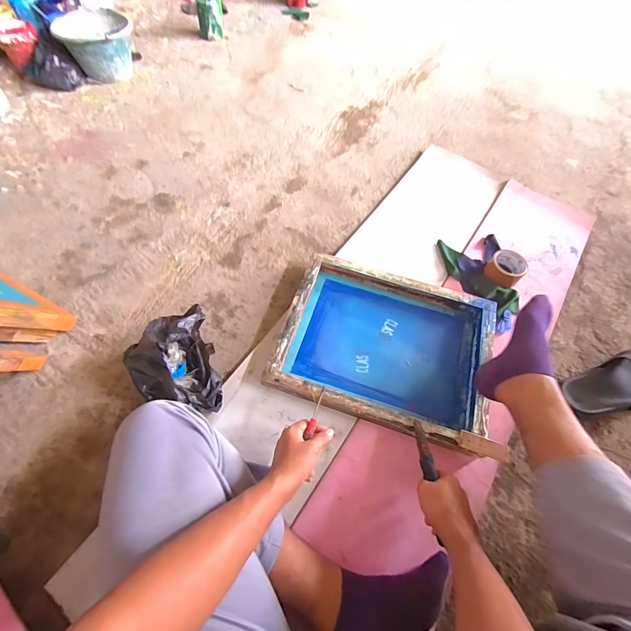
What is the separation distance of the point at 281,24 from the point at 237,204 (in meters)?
1.09

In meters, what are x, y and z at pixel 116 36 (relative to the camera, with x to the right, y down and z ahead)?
(-0.666, -0.933, 1.129)

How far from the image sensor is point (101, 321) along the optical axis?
78.4 cm

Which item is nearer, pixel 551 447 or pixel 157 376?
pixel 551 447

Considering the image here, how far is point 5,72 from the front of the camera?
3.842 feet

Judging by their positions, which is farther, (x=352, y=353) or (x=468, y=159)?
(x=468, y=159)

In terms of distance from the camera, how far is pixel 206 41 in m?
1.39

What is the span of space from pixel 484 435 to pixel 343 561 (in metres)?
0.34

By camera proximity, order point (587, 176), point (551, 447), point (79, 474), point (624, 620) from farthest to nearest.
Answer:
1. point (587, 176)
2. point (79, 474)
3. point (551, 447)
4. point (624, 620)

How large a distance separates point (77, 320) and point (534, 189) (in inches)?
52.25

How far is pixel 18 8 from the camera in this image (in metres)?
1.15

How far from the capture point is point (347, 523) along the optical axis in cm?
61.7

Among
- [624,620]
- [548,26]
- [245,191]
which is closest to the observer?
[624,620]

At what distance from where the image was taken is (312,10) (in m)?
1.55

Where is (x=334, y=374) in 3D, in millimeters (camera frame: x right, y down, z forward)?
(41, 129, 754)

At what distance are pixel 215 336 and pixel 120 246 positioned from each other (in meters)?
0.37

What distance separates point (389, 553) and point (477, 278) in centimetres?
63.6

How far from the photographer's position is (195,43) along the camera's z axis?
1.37 metres

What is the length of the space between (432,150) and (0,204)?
127.2 cm

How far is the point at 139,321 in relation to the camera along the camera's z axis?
2.605ft

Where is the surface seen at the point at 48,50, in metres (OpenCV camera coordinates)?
(-0.870, -0.864, 1.095)

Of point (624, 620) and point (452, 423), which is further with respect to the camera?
point (452, 423)

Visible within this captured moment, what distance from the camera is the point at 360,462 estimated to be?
0.67 meters
